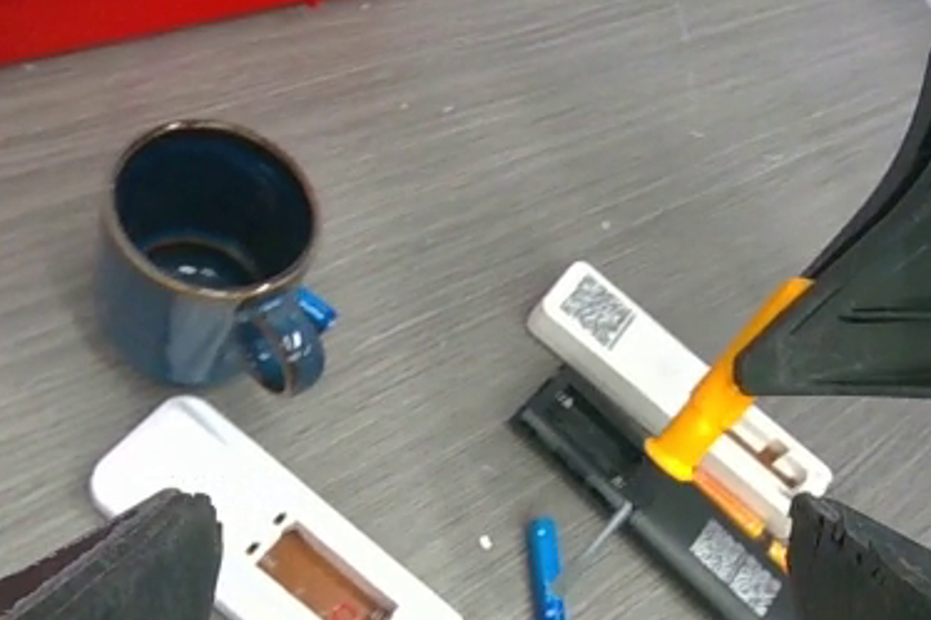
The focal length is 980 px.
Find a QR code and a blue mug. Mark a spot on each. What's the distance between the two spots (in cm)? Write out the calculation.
QR code: at (591, 307), depth ≈ 41.2 cm
Blue mug: at (210, 215), depth ≈ 33.7 cm
Difference in the image plane ≈ 13.9 cm
Depth difference = 41.2 − 33.7 = 7.5 cm
Straight-line distance = √(difference in the image plane² + depth difference²) = √(13.9² + 7.5²) = 15.8 cm
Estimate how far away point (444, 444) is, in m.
0.382
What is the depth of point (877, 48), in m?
0.627
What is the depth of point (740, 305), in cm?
48.0
